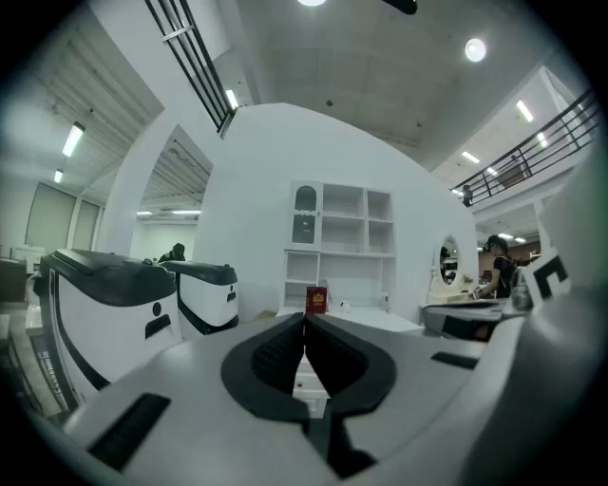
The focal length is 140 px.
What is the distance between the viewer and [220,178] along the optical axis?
1.65m

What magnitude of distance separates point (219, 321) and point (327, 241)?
1.18m

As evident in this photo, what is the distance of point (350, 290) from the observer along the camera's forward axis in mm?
1383

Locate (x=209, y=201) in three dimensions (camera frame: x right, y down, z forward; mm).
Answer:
(-1188, -521, 1596)

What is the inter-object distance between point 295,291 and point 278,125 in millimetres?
2282

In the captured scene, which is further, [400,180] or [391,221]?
[400,180]

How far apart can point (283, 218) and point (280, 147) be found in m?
1.02

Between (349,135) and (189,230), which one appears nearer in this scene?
(349,135)

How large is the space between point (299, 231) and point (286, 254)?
0.759 ft

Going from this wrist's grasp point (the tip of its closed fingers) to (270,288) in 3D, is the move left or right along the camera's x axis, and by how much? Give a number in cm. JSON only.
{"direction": "left", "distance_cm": 34.5}

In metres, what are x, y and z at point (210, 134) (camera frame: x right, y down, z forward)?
(-1.268, -1.486, 1.478)

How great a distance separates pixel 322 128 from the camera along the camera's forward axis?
1.73 m

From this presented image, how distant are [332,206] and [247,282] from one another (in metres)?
1.22

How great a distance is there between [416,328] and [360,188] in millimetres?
1273

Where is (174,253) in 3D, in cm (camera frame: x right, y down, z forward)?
(-217.5, 19.0, 194.0)

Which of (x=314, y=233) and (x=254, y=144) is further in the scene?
(x=254, y=144)

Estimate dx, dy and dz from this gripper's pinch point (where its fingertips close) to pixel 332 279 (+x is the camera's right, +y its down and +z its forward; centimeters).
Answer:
(29.1, 31.9, 129.4)

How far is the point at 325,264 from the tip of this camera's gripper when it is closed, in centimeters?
134.8

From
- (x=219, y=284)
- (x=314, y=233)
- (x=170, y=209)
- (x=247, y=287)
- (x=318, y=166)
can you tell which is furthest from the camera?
(x=170, y=209)

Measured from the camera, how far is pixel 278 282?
141.6 centimetres

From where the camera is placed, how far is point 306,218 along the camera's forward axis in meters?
1.23

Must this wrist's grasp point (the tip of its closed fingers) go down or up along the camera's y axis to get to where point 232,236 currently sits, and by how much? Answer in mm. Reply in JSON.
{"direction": "up", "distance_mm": 119}

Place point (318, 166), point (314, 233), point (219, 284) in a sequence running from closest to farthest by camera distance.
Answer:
1. point (219, 284)
2. point (314, 233)
3. point (318, 166)

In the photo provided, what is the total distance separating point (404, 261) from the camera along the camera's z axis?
1.40 meters

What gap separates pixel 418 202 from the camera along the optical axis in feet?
4.98

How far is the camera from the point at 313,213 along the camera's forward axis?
4.066 ft

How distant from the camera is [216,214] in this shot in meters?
1.56
